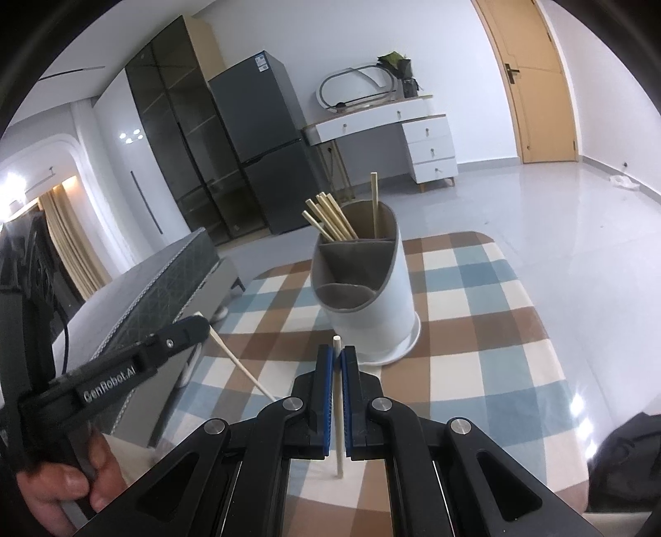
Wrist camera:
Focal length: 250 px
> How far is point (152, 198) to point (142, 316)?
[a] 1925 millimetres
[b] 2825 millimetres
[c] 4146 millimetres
a
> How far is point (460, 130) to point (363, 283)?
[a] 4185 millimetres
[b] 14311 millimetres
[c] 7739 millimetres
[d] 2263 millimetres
d
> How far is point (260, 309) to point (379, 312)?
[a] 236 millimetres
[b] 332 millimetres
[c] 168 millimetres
b
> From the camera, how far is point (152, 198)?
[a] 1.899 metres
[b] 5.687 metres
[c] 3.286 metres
a
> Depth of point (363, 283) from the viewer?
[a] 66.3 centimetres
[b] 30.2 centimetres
b
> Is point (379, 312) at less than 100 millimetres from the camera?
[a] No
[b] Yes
a
